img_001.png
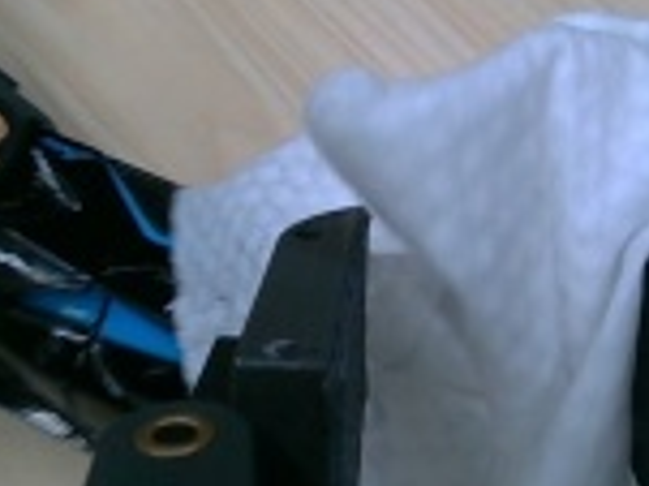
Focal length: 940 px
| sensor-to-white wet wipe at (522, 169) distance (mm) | 97 |
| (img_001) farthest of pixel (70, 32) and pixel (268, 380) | pixel (70, 32) |
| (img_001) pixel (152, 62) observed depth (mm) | 241 |
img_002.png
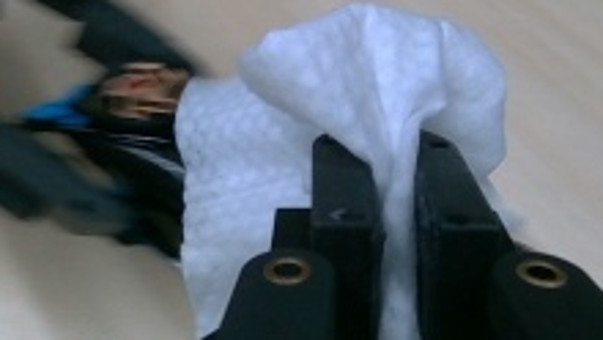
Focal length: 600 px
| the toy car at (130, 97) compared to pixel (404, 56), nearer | pixel (404, 56) |
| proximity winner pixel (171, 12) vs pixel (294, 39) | pixel (294, 39) |
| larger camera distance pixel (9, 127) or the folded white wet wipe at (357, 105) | pixel (9, 127) |
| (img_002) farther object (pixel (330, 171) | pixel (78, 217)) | pixel (78, 217) |
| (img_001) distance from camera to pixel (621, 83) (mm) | 100 |
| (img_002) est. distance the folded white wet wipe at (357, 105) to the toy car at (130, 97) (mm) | 66 |
